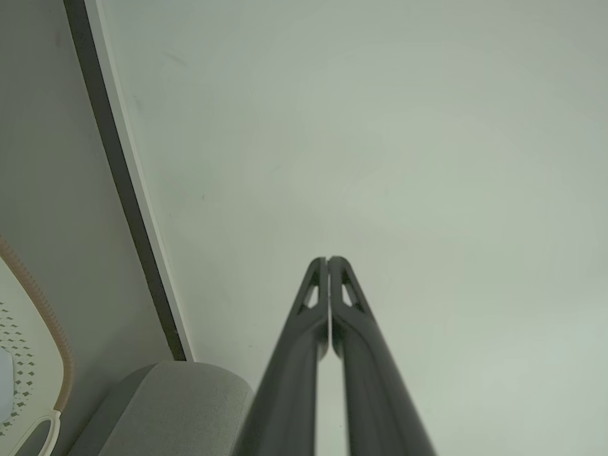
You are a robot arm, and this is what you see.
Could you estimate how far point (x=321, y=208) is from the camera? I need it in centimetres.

~70.5 centimetres

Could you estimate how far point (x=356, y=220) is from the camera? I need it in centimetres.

~71.1 centimetres

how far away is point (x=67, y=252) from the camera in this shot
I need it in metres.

~0.597 metres

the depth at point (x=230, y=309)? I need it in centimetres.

~86.9 centimetres

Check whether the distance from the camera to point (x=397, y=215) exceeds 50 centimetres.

yes

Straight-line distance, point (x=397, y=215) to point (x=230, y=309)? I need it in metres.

~0.523 metres

